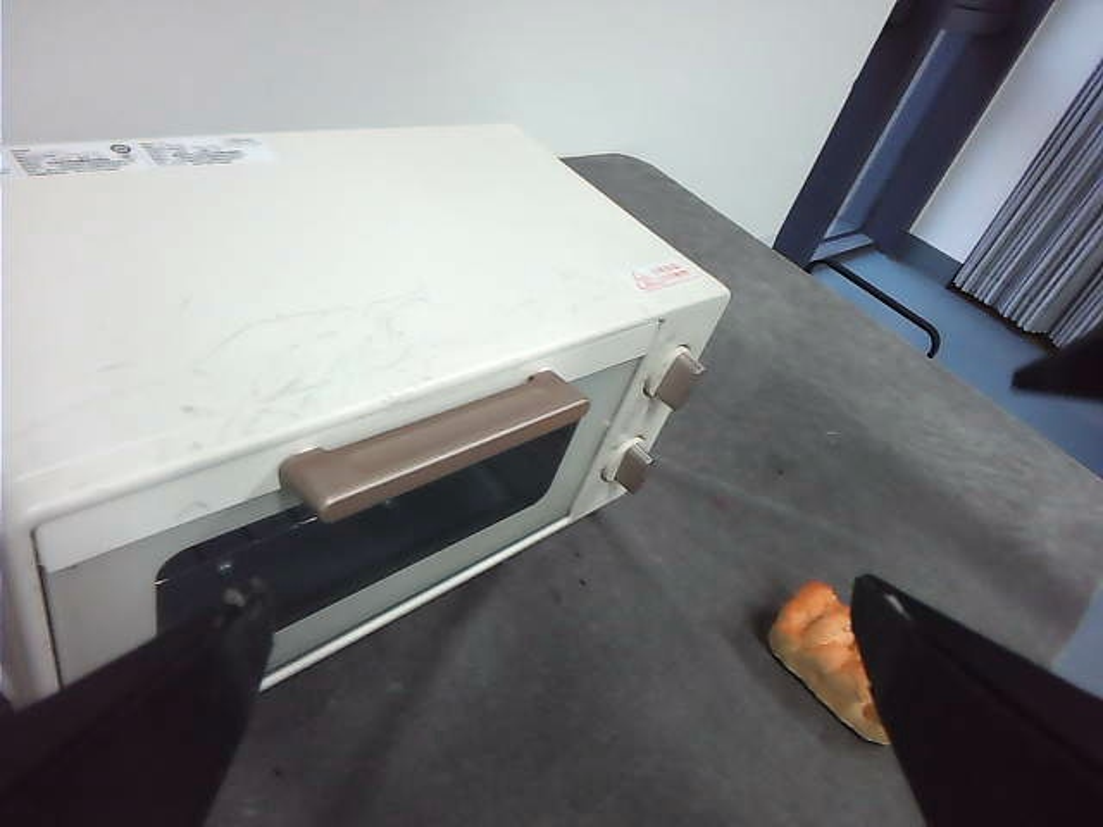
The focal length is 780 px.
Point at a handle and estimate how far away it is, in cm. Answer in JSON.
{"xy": [435, 445], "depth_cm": 30.2}
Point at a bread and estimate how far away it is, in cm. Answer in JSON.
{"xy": [831, 655], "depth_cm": 49.0}
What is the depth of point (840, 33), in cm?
138.1
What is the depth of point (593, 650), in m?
0.486
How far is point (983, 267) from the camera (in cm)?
319.8
